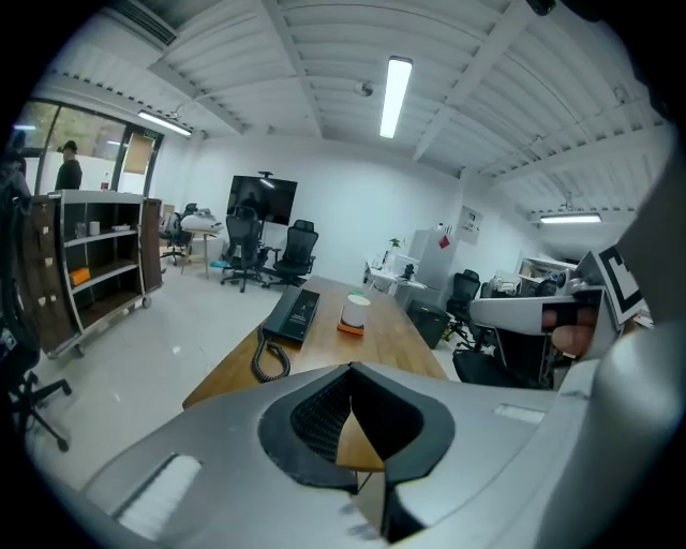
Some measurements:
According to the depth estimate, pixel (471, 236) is 2.2 m from the camera.
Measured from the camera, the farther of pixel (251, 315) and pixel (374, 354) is pixel (251, 315).
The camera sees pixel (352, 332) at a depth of 0.5 m.
